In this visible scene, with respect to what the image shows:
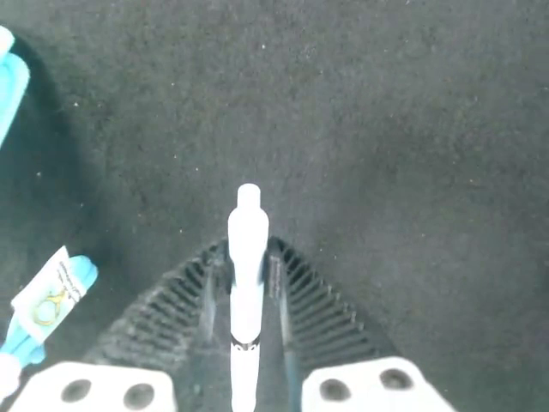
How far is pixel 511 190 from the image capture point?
0.641 ft

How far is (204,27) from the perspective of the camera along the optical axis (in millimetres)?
185

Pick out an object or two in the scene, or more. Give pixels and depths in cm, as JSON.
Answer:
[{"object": "pen", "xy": [247, 227], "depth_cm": 12.2}]

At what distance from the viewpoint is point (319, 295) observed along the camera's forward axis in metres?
0.104

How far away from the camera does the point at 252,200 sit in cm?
12.1

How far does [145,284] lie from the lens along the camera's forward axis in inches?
8.05

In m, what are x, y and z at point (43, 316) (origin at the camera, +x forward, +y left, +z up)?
(0.147, 0.090, -0.042)

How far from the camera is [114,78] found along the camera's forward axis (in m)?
0.189

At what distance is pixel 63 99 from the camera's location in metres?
0.191

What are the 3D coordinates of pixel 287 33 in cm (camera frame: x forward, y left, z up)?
(18.6, -0.3, 8.2)

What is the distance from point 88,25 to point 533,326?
27.2cm

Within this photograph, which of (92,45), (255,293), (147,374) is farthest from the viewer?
(92,45)

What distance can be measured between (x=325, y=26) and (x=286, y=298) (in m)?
0.138

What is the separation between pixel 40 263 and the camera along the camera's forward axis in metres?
0.202

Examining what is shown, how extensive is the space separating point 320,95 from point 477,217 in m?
0.101

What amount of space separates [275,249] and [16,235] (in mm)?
153

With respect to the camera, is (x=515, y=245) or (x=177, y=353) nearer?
(x=177, y=353)

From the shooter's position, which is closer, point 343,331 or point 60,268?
point 343,331
